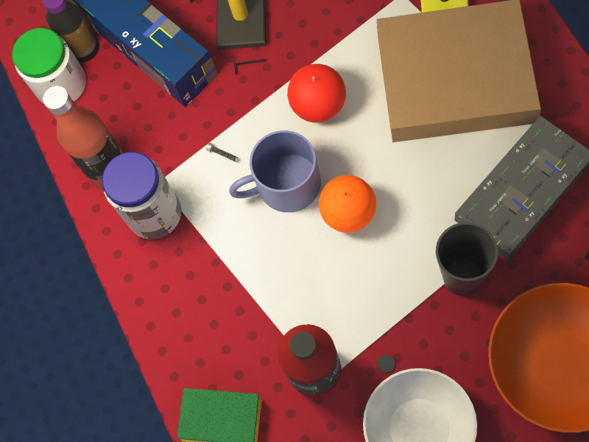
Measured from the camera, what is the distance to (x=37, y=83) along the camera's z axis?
1.419 meters

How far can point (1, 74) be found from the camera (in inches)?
94.33

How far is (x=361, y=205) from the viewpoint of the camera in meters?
1.324

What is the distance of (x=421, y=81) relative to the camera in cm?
139.2

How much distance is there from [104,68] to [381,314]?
21.43 inches

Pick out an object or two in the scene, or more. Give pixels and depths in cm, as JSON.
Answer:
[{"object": "cup", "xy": [465, 257], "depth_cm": 134.1}, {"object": "sponge", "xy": [219, 416], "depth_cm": 129.0}]

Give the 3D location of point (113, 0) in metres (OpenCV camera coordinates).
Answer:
(-0.255, -0.310, 1.461)

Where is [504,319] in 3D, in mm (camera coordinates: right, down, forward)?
(259, 121, 1283)

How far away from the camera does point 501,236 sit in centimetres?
132.2

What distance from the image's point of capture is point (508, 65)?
1.385 metres

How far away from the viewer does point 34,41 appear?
141.5cm

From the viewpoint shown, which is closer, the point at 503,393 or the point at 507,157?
the point at 503,393

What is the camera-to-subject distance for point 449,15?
1.420 m

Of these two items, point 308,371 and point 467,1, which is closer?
point 308,371

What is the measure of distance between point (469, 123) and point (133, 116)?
47.1cm

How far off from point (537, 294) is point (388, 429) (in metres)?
0.250

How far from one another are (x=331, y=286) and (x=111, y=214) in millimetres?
323

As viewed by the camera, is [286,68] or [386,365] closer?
[386,365]
